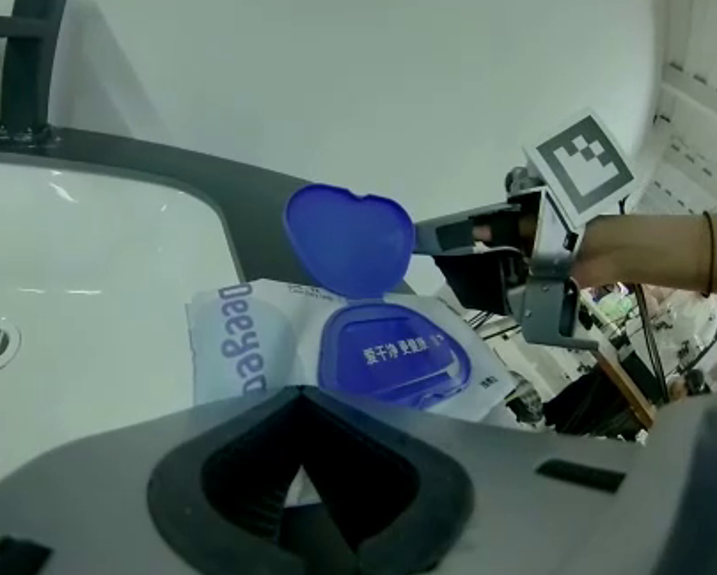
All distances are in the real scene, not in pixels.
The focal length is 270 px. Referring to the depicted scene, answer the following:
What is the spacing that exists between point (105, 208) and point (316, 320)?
0.765 ft

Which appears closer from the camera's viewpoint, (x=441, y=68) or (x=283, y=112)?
(x=283, y=112)

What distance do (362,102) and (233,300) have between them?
0.387 metres

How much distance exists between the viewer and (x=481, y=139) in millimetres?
563

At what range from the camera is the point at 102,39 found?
0.126 metres

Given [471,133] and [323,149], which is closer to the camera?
[323,149]

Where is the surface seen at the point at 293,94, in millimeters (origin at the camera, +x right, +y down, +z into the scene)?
(-77, -260, 299)

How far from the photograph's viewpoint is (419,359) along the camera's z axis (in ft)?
0.513

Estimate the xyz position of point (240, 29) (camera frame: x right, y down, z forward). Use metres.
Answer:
(-0.119, -0.298, 0.204)

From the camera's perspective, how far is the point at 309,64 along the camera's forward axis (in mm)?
279

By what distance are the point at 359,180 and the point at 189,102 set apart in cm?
31.4

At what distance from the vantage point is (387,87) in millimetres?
360

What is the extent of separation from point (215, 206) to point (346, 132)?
0.886 feet

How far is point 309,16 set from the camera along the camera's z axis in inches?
9.11

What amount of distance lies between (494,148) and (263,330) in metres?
0.728

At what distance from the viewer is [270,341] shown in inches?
4.51

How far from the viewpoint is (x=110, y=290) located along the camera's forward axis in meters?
0.188

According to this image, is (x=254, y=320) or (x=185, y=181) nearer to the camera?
(x=254, y=320)

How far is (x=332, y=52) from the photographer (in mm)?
280

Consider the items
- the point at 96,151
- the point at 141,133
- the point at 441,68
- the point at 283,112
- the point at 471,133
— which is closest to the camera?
the point at 96,151

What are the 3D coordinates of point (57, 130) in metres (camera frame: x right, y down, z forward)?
(-0.326, -0.173, 0.147)

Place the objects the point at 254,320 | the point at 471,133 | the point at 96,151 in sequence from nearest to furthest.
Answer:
the point at 254,320, the point at 96,151, the point at 471,133

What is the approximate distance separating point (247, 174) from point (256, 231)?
0.443 feet
